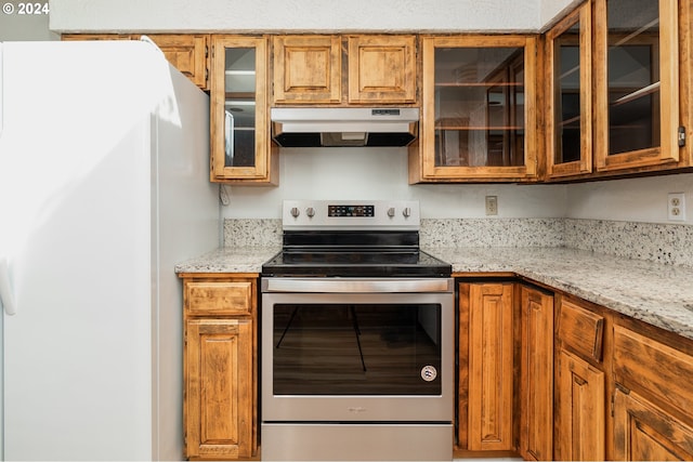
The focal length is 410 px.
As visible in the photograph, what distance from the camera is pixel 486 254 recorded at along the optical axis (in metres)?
2.16

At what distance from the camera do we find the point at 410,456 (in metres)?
1.74

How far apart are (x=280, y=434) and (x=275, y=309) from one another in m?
0.54

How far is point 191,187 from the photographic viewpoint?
1.88 m

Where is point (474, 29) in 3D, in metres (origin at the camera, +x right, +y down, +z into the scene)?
(0.65, -1.02, 2.06)

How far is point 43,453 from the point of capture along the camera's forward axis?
1.47 meters

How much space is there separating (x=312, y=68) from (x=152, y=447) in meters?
1.81

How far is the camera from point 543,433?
5.22ft

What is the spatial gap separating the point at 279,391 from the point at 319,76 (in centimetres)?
152

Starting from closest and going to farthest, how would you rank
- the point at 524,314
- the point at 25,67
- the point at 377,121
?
1. the point at 25,67
2. the point at 524,314
3. the point at 377,121

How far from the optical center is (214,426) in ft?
5.67

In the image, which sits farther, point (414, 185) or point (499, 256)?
point (414, 185)

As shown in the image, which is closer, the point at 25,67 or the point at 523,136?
the point at 25,67

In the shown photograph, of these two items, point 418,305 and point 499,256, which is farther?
point 499,256

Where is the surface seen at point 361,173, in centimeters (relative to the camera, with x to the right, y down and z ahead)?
(9, -34, 243)

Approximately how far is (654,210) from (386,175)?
131cm

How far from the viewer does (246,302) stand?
1.73 meters

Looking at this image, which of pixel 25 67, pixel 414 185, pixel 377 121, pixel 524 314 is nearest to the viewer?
pixel 25 67

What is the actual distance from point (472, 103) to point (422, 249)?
85cm

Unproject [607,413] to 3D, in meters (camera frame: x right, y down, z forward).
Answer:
(0.77, 0.54, 1.20)

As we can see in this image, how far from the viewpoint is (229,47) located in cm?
208

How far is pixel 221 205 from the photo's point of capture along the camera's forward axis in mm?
2410

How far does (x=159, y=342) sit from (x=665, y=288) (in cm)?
172
